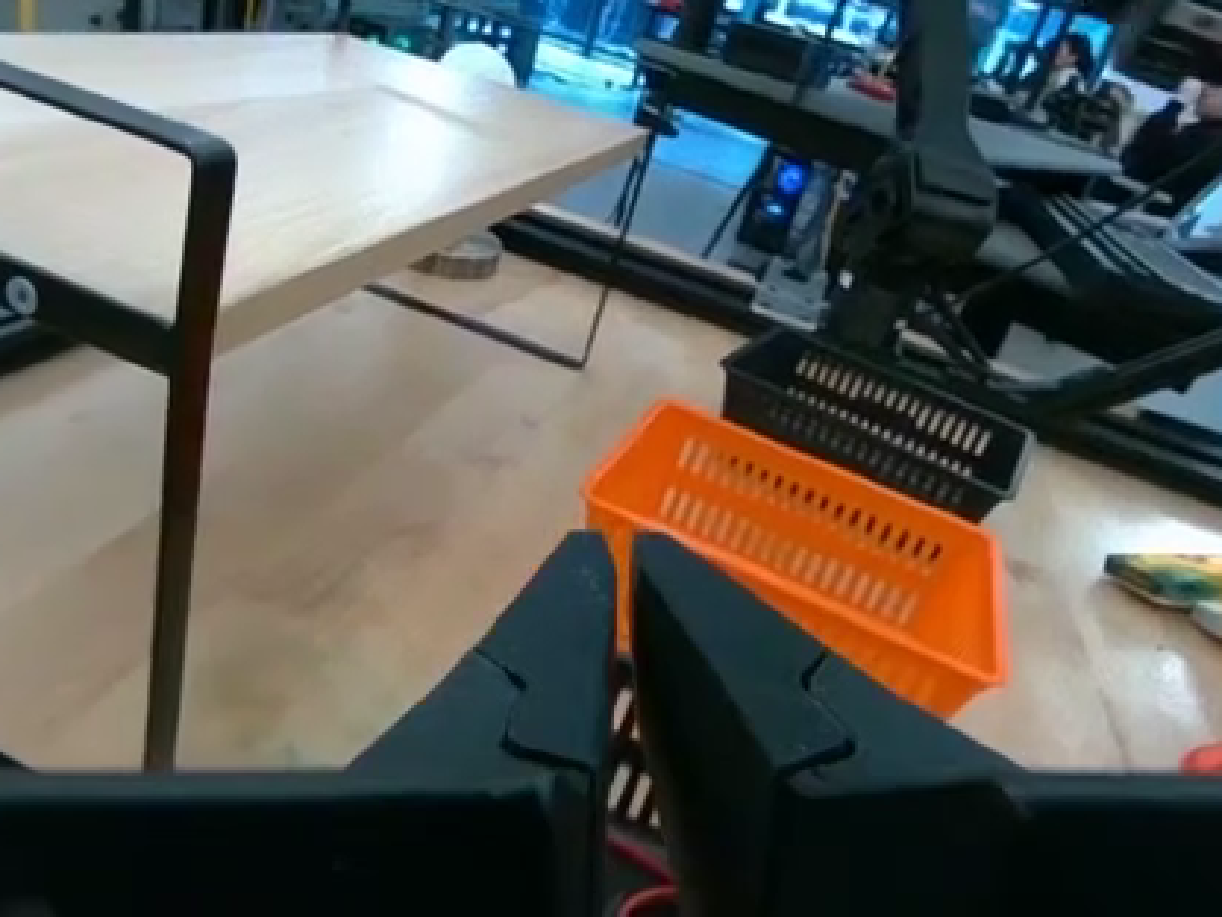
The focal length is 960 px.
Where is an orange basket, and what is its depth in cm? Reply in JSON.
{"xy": [868, 565], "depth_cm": 41.0}
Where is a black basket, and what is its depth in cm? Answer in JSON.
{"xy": [823, 412], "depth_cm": 49.5}
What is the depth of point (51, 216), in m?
0.206
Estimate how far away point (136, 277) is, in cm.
19.0
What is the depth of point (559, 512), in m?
0.439
